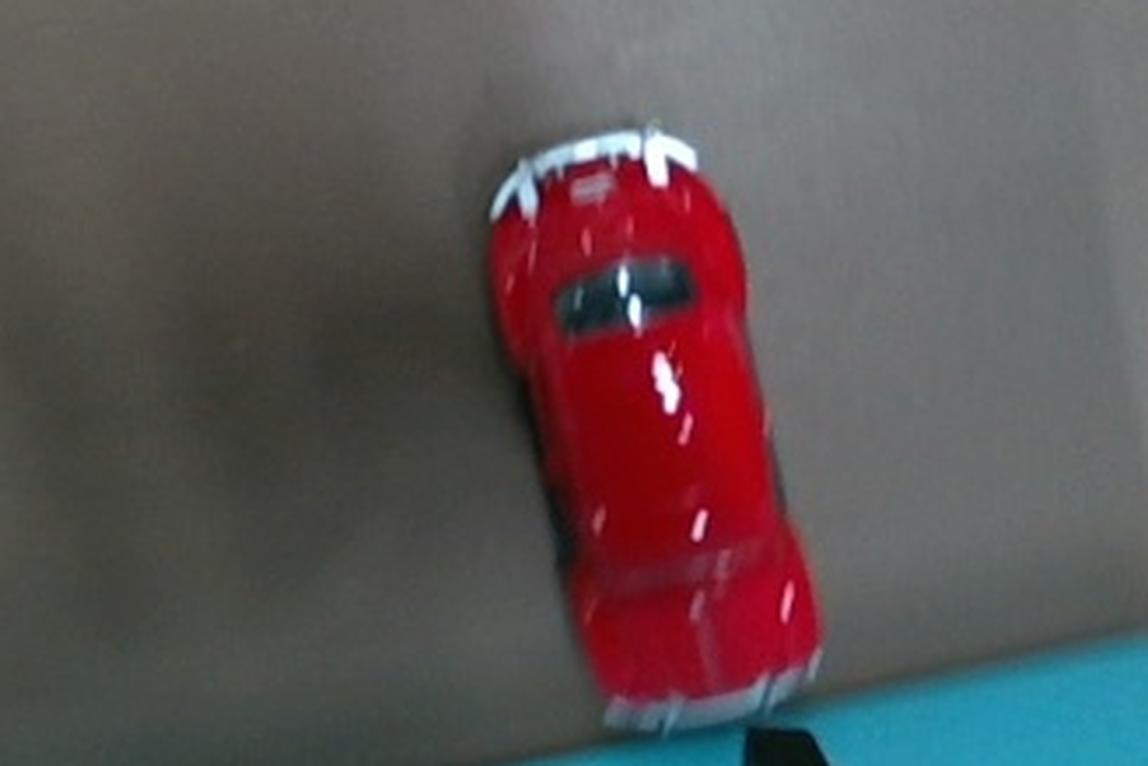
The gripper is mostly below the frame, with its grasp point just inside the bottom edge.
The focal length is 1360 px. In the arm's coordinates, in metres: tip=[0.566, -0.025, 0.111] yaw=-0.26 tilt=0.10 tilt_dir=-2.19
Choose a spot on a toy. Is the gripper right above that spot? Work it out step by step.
Toy: at (621, 278)
Spot straight below the gripper: (404, 450)
Gap right in the picture ≈ 0.040 m
Gap up in the picture ≈ 0.042 m
Picture right, in the arm's axes = (cos(yaw), sin(yaw)) = (cos(-0.26), sin(-0.26)) = (0.966, -0.257)
Picture up, in the arm's axes = (-sin(yaw), cos(yaw)) = (0.257, 0.966)
Move = gap right * picture right + gap up * picture up = 0.040 * (0.966, -0.257) + 0.042 * (0.257, 0.966) = (0.049, 0.030) m
Goal = tip + move = (0.566, -0.025) + (0.049, 0.030) = (0.615, 0.005) m
Length of the move = sqrt(0.049^2 + 0.030^2) = 0.057 m
Lined up (within 0.02 m)? 0.057 >= 0.02, so no
